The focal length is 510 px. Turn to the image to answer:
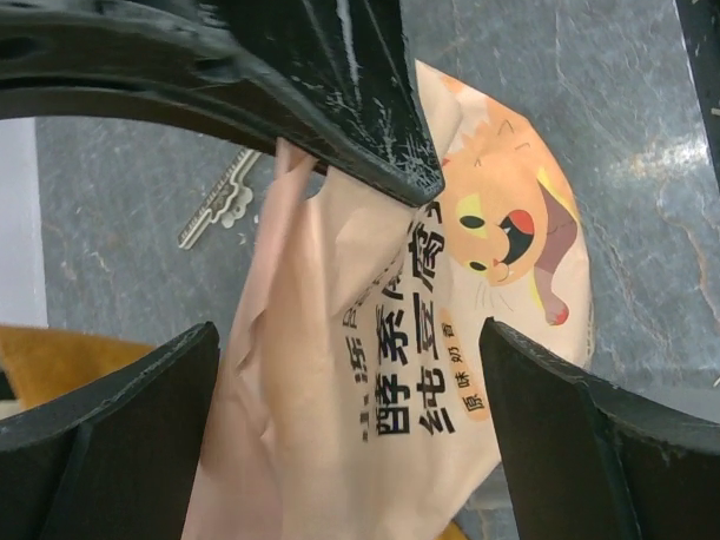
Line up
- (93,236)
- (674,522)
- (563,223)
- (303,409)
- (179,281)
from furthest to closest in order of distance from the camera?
(93,236) → (179,281) → (563,223) → (303,409) → (674,522)

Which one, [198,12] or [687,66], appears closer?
[198,12]

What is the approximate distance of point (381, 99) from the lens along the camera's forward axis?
0.433ft

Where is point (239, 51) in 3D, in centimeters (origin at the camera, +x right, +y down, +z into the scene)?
(-2.3, -4.1, 9.5)

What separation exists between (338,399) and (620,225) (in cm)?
27.3

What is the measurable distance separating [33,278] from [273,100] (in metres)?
0.67

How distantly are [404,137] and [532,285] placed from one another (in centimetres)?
15.6

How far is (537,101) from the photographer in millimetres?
359

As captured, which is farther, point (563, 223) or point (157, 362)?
point (563, 223)

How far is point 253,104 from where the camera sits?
4.24 inches

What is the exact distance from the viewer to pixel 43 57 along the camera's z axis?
3.02 inches

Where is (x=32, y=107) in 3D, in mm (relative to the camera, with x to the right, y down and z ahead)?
(-62, -31, 95)

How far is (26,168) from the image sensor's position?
65.9 cm

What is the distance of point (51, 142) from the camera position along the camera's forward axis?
2.112 ft

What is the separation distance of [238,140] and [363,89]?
33 millimetres

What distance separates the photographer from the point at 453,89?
0.29 m

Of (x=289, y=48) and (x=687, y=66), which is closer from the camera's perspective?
(x=289, y=48)

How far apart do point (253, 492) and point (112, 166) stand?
1.807 feet

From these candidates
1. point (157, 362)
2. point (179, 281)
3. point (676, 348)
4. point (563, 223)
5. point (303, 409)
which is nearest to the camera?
point (157, 362)

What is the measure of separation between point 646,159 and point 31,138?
28.13 inches

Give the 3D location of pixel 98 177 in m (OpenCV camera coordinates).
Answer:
(-0.308, -0.109, 0.595)

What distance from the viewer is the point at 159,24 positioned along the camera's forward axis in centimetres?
8.0

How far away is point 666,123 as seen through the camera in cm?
32.1
